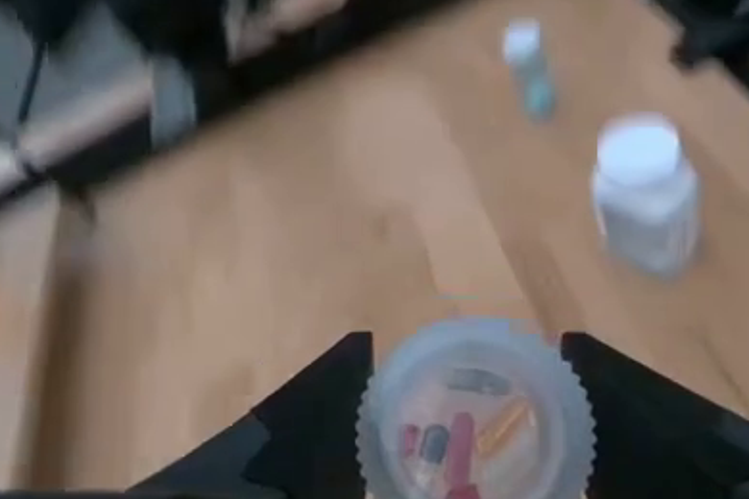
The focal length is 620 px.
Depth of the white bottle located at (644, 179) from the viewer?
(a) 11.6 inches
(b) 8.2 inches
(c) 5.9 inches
(a) 11.6 inches

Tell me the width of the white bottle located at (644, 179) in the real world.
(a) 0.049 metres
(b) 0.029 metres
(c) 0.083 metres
(a) 0.049 metres

